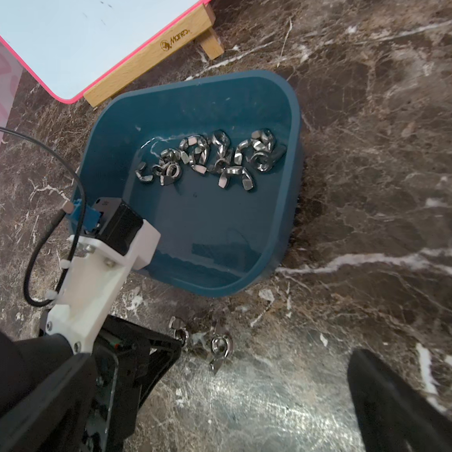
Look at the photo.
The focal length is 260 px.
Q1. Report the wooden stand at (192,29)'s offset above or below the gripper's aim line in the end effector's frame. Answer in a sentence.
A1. Nudge it 0.132 meters up.

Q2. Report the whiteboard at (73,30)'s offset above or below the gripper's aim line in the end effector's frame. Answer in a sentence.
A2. Nudge it 0.136 meters up.

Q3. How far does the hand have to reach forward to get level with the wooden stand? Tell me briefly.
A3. Estimated 0.266 meters.

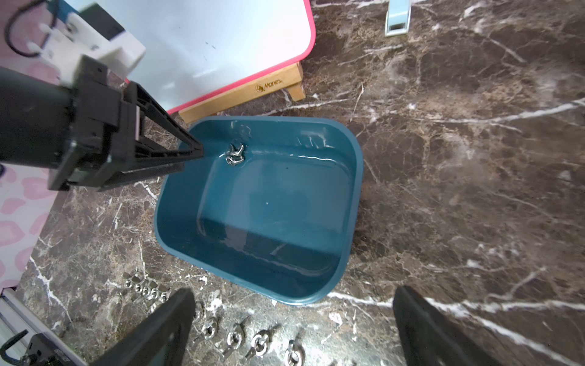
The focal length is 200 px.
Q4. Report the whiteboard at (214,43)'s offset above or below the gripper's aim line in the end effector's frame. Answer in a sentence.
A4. Nudge it 0.120 meters up.

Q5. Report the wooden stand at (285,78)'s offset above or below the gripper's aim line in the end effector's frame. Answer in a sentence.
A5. Nudge it 0.084 meters up.

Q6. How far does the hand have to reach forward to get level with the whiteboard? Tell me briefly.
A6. Estimated 0.238 meters.

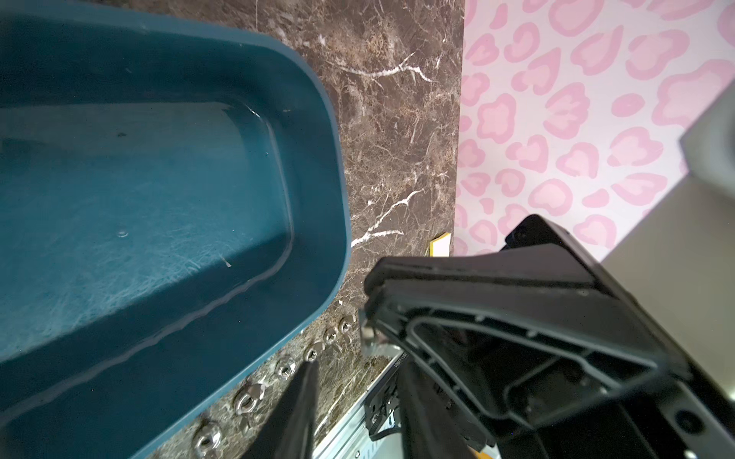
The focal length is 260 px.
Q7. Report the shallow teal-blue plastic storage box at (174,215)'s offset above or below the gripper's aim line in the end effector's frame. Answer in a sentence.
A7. Nudge it 0.020 meters up.

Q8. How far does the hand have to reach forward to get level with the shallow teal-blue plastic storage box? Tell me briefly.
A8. Estimated 0.090 meters.

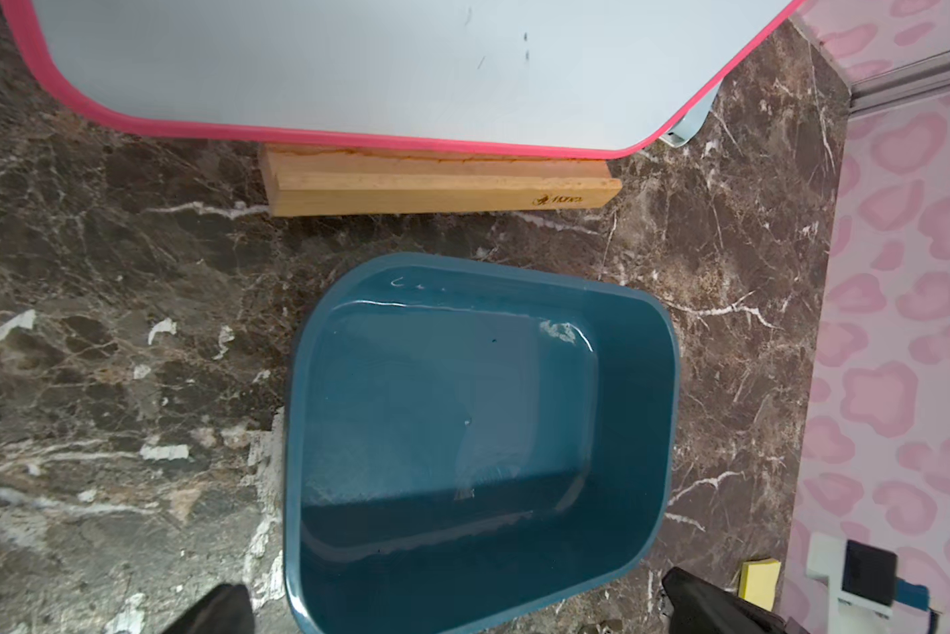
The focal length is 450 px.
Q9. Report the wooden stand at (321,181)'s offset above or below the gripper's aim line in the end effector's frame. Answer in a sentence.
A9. Nudge it 0.065 meters up.

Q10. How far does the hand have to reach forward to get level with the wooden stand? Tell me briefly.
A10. Estimated 0.117 meters.

